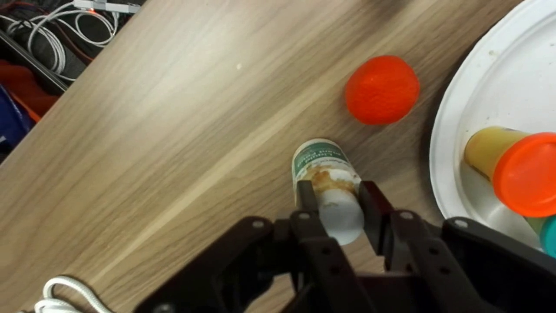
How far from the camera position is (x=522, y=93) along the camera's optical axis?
221 millimetres

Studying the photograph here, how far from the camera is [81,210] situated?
0.281 meters

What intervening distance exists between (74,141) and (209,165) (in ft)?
0.369

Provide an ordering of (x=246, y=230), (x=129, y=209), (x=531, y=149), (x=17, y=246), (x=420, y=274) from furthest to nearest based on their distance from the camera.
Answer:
(x=17, y=246), (x=129, y=209), (x=531, y=149), (x=246, y=230), (x=420, y=274)

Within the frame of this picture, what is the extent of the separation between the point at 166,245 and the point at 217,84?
0.499 ft

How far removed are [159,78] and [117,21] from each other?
123.8 centimetres

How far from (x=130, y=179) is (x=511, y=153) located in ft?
0.893

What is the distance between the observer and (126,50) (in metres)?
0.234

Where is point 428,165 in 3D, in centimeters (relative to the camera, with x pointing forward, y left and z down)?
(24.4, -11.4, 0.6)

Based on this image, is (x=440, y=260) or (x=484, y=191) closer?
(x=440, y=260)

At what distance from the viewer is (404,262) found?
0.348ft

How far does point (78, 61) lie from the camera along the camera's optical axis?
131.7 centimetres

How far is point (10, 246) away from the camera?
0.299 metres

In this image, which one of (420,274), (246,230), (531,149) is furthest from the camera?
(531,149)

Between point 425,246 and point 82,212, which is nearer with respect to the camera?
point 425,246

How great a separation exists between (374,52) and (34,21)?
1.562 m

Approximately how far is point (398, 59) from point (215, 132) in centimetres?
14.0

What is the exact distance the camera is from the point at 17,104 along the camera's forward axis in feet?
3.593

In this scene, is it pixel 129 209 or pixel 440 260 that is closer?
pixel 440 260

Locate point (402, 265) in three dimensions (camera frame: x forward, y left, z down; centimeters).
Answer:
(10.9, -4.2, 3.6)

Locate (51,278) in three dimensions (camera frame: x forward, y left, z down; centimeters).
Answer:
(30.7, 21.9, 11.6)

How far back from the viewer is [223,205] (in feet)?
0.879

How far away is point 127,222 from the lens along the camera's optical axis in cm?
28.1
